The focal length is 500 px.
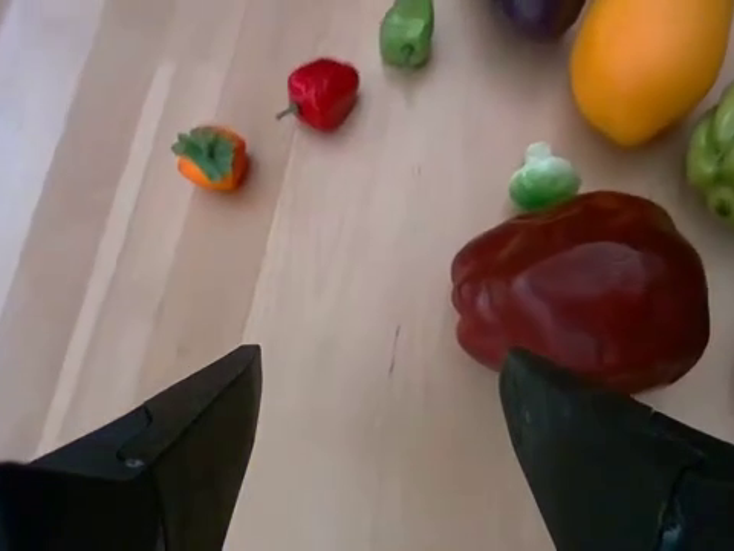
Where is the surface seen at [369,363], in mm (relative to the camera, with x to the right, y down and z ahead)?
(1, 41, 233)

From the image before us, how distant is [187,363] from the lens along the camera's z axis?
244 mm

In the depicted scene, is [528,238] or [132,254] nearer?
[528,238]

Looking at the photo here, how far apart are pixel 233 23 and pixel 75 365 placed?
21.0cm

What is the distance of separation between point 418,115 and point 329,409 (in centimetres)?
15.4

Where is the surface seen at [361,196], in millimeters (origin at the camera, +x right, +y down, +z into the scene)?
(-3, -40, 251)

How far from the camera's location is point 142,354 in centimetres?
24.8

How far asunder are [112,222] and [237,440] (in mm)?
238

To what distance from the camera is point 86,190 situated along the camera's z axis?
272 millimetres

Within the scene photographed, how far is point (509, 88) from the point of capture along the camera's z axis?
25.4 centimetres

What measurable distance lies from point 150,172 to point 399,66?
147mm

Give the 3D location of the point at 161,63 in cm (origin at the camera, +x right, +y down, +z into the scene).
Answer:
(-12.1, -12.4, 28.4)

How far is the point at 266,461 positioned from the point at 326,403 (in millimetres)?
151

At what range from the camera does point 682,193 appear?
0.759 feet

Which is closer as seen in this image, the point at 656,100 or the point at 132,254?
the point at 656,100

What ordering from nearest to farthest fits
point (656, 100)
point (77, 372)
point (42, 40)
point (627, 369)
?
point (627, 369)
point (656, 100)
point (77, 372)
point (42, 40)

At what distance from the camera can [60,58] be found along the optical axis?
29.3 centimetres

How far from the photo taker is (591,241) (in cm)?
16.3

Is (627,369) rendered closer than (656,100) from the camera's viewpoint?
Yes

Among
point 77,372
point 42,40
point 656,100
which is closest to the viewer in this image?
point 656,100

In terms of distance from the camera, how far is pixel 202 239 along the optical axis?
0.842 feet

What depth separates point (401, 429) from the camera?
22.5 centimetres

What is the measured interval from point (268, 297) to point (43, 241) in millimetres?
139
